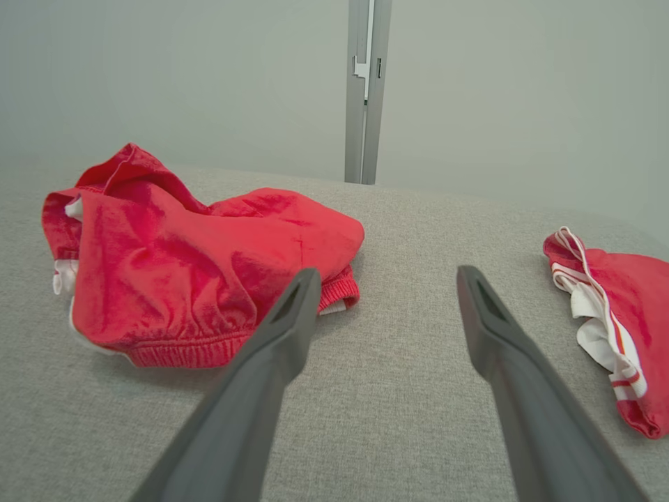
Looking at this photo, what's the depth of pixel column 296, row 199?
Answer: Somewhere near 279 millimeters.
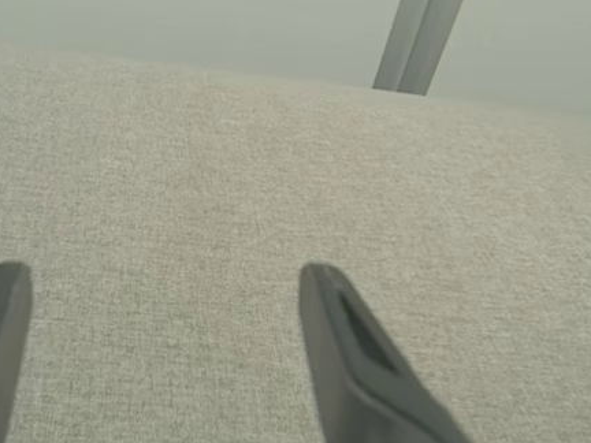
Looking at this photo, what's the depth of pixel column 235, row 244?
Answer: Somewhere near 276 millimeters.
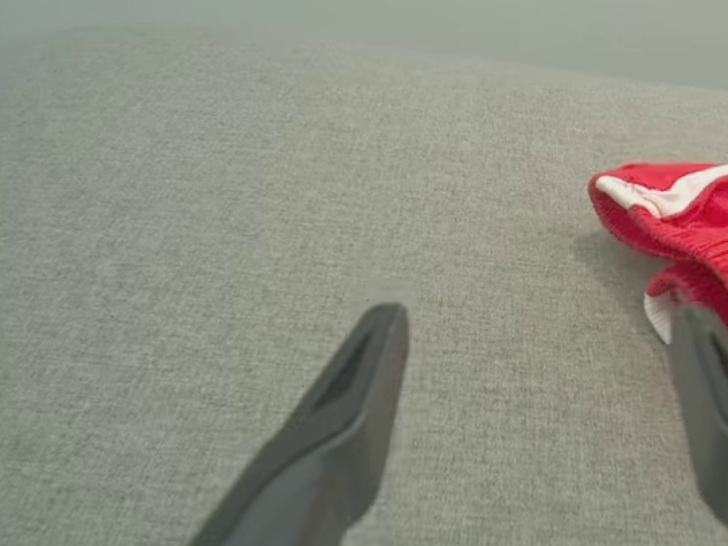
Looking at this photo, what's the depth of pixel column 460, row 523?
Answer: Somewhere near 170 millimeters.
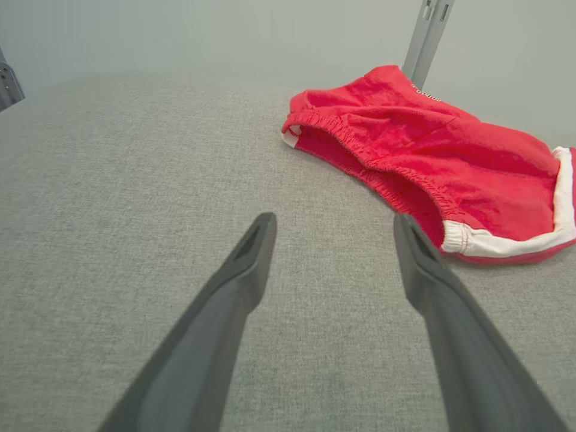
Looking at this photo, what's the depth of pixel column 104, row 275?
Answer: Somewhere near 176 millimeters.
